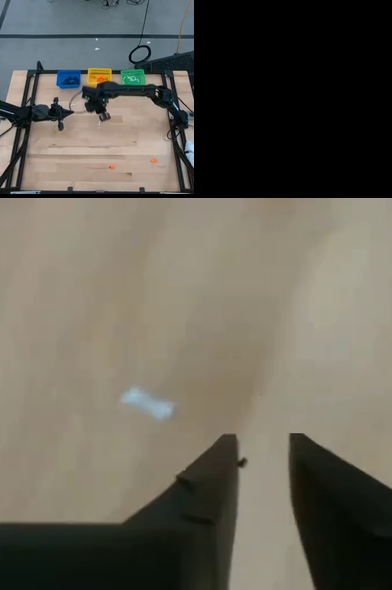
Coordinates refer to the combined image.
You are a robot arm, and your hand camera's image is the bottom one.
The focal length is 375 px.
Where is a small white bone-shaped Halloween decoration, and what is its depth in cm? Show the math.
Location: (146, 403)
Edges: (124, 391), (174, 415)
Size in pixels = √((174 - 124)² + (415 - 391)²) = 55 px
Real size ≈ 3.0 cm
Depth = focal length · real size / size in pixels = 375 · 3.0 / 55 = 20.5 cm
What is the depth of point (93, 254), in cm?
19.3
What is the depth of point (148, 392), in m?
0.20
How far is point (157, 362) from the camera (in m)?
0.20
